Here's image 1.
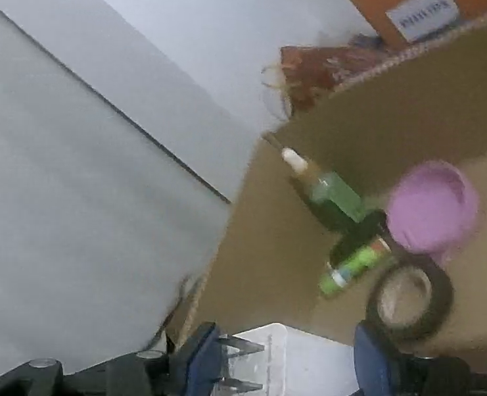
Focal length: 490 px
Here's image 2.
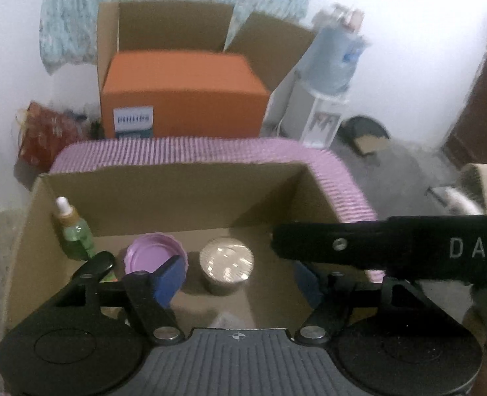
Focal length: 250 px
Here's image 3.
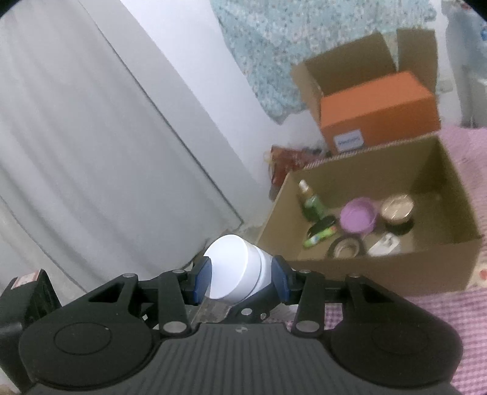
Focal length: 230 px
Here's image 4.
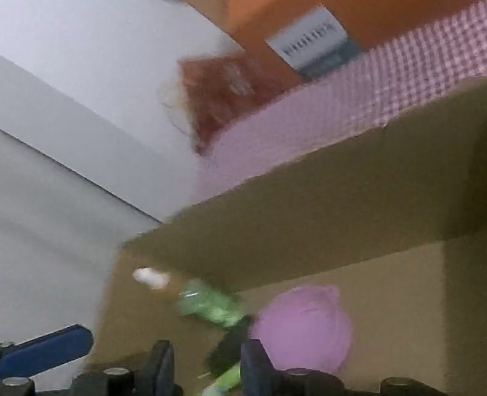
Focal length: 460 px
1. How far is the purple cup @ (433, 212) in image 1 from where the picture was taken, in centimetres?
34.7 cm
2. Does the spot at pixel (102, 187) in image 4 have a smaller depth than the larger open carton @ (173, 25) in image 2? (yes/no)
no
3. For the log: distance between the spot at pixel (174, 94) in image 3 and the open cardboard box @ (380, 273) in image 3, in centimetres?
112.3 cm
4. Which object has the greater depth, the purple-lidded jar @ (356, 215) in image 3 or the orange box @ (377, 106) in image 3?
the orange box
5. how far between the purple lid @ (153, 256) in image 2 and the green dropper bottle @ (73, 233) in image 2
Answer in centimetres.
9.5 cm
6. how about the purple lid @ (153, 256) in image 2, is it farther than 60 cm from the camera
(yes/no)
no
